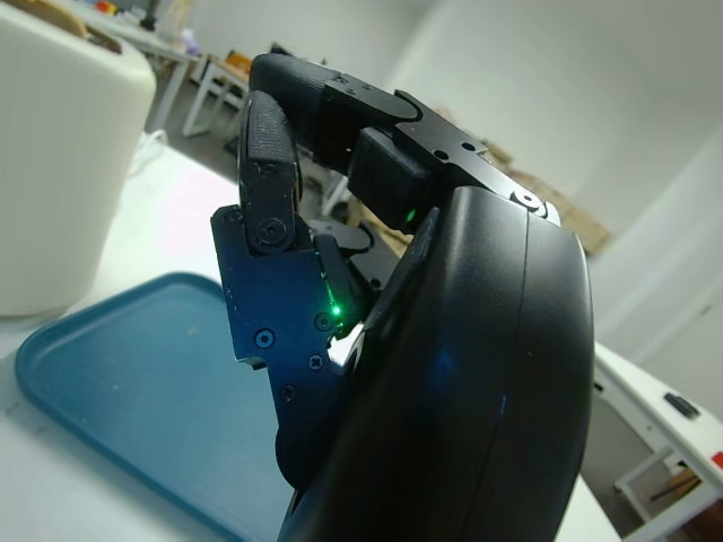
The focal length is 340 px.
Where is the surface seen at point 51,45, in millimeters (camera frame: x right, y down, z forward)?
(-127, -94, 140)

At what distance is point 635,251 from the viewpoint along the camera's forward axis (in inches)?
112.91

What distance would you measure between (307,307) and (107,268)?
275 millimetres

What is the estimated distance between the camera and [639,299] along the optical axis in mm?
2816

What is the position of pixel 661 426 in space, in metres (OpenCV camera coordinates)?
(0.917, 0.474, 0.971)

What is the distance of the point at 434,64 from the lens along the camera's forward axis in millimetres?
3045

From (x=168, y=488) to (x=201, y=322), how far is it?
133 millimetres

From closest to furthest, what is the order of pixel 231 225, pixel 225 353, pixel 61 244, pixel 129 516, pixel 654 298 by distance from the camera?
pixel 231 225, pixel 129 516, pixel 61 244, pixel 225 353, pixel 654 298

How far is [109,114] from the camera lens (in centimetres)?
16.9

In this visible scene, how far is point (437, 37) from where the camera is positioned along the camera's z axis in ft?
9.734

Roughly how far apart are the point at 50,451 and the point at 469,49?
3.638 metres

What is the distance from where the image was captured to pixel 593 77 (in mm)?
2919

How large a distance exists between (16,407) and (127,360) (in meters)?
0.059

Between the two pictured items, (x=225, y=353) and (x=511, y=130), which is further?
(x=511, y=130)

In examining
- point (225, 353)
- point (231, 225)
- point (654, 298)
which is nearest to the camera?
point (231, 225)

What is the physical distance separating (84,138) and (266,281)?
6.33 inches

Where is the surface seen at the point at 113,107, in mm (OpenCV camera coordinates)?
(-118, -79, 169)

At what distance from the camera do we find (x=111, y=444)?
178 mm

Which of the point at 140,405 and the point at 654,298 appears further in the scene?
the point at 654,298

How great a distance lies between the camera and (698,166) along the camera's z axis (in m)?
2.576

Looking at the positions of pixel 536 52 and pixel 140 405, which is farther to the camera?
pixel 536 52

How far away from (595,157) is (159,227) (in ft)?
12.720

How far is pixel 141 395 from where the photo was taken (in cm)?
20.8
